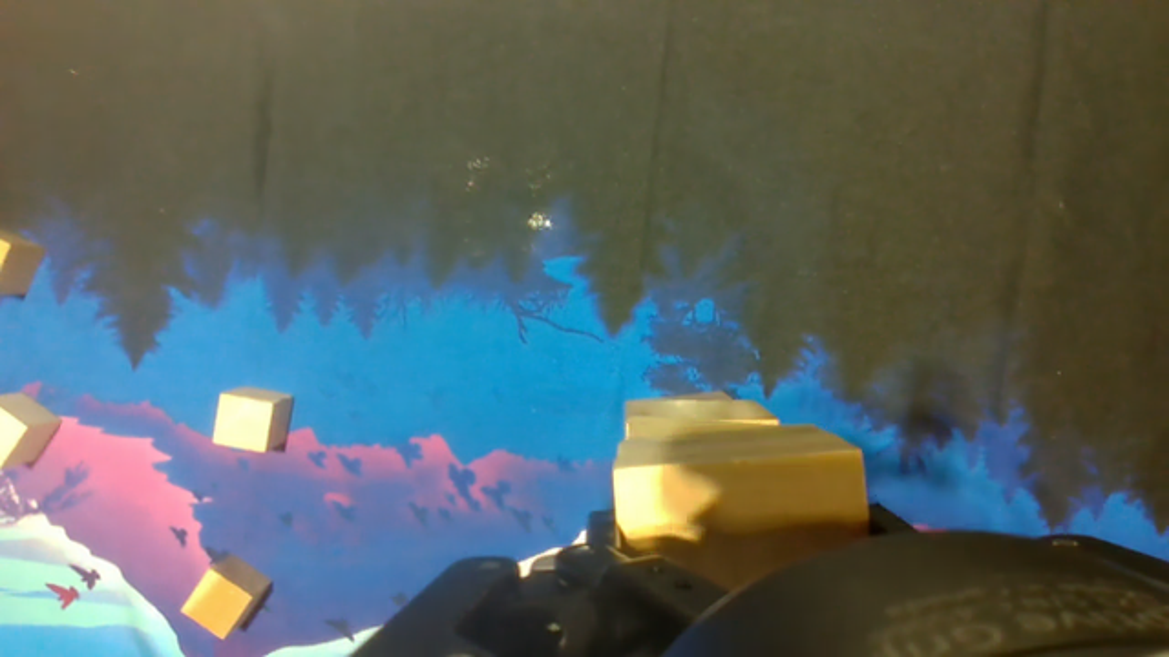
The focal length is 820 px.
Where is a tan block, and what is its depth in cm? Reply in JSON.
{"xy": [225, 601], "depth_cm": 46.9}
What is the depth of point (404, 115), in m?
0.483
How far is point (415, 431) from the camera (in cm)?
49.1
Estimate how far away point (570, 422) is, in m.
0.490
